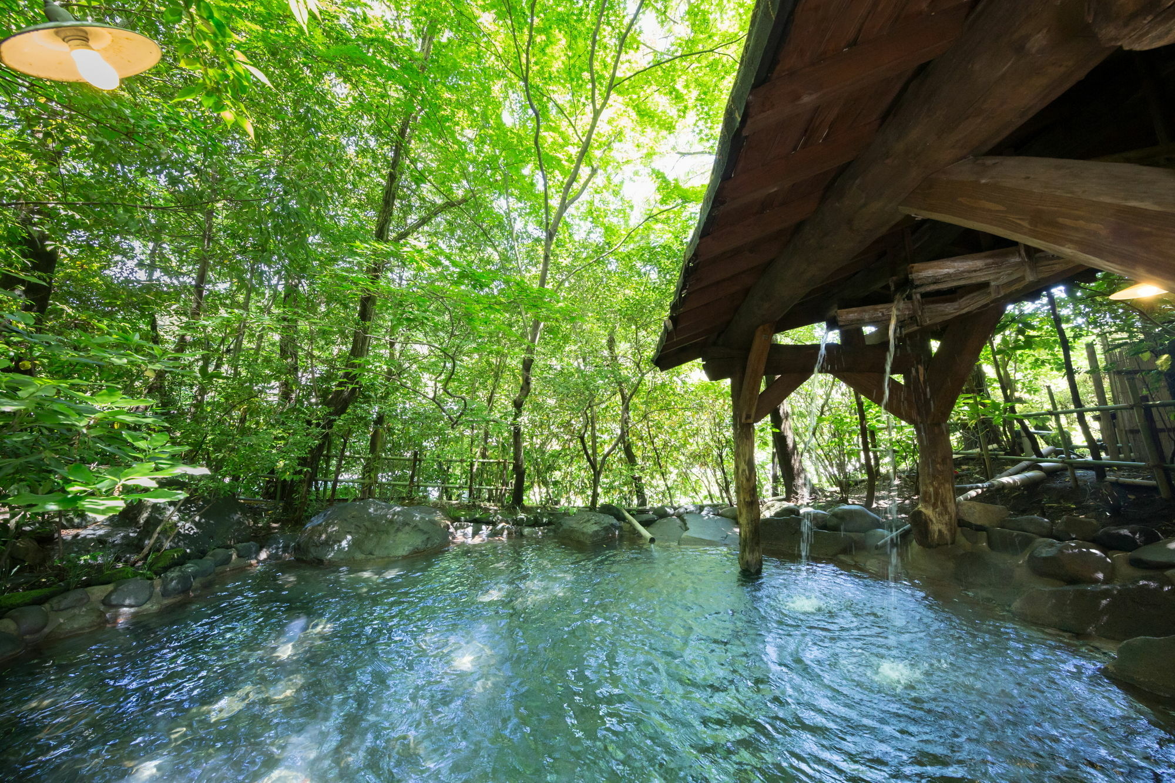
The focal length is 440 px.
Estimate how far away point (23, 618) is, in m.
3.859
